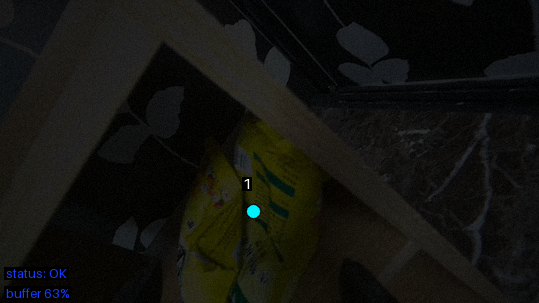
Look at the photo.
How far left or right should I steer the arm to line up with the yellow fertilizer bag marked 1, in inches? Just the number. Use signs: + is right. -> 0.1
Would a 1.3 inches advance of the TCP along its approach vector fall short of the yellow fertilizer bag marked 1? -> yes
